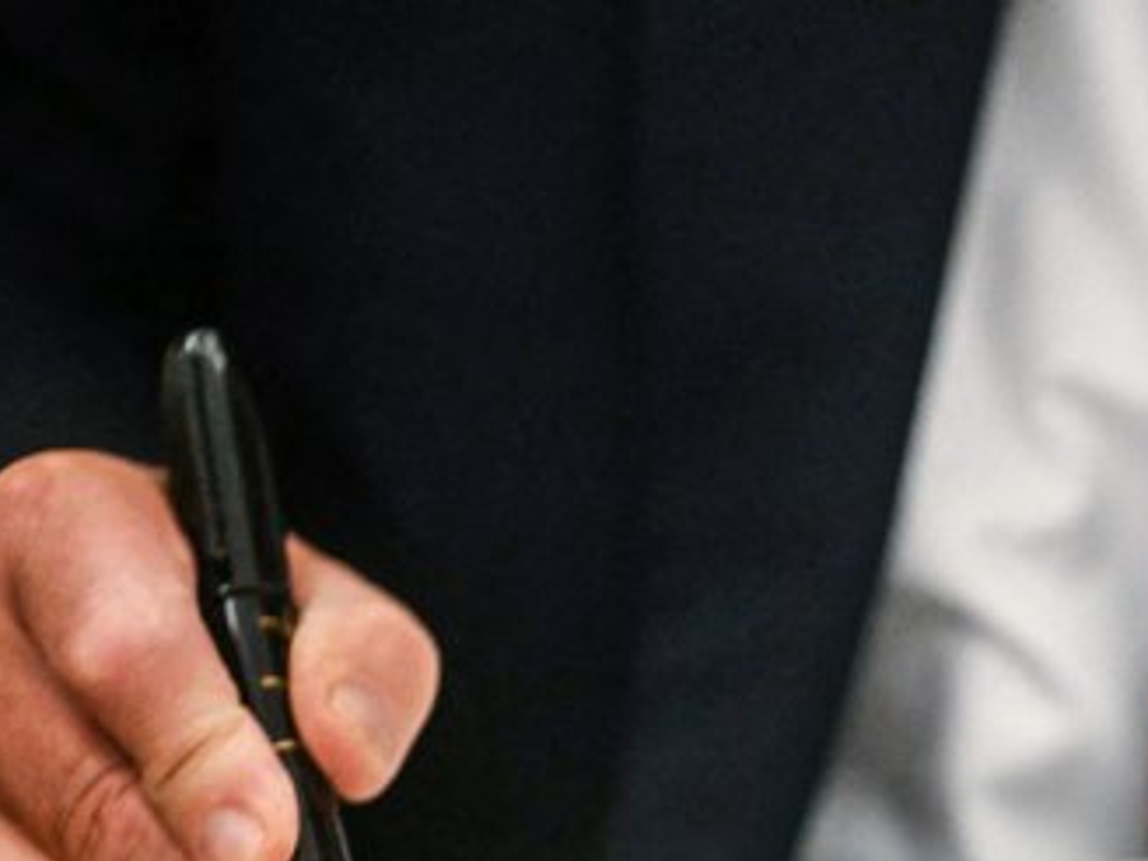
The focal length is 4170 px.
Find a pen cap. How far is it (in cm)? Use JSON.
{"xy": [218, 467], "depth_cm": 63.2}
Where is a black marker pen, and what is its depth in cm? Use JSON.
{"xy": [260, 673], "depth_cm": 61.6}
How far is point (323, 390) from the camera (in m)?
0.818
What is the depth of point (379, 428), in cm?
81.5
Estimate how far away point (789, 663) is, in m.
0.786
